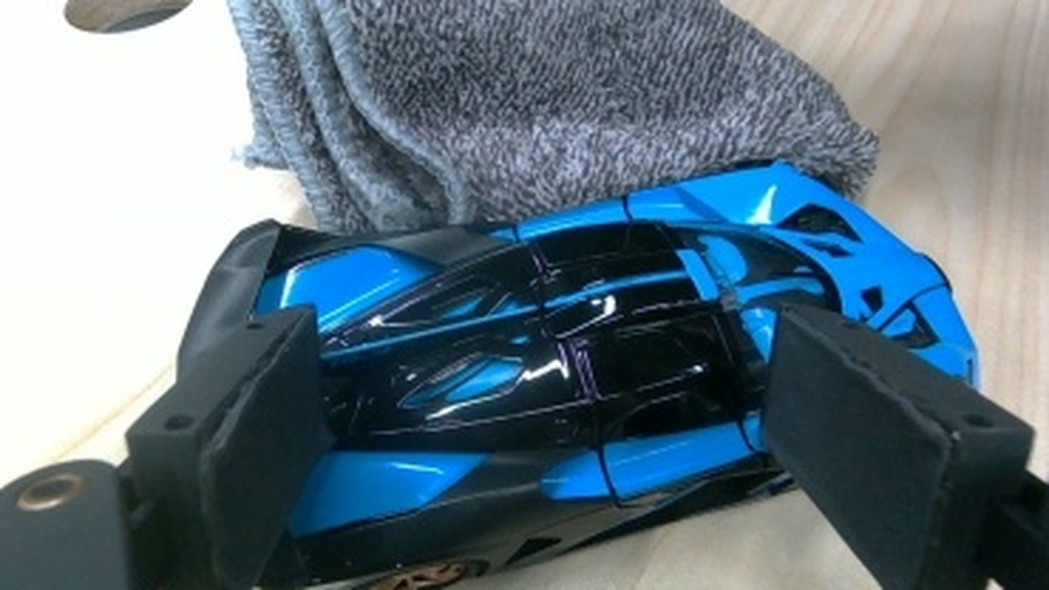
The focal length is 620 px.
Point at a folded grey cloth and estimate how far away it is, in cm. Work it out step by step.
Location: (523, 92)
Endpoints: (250, 97), (837, 97)
Apparent span = 837 - 250 = 587 px
True span ≈ 14.4 cm
Distance = focal length * true span / apparent span = 620 * 14.4 / 587 = 15.2 cm
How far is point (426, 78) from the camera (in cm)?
14.0
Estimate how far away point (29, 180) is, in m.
0.178
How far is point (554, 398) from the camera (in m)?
0.105
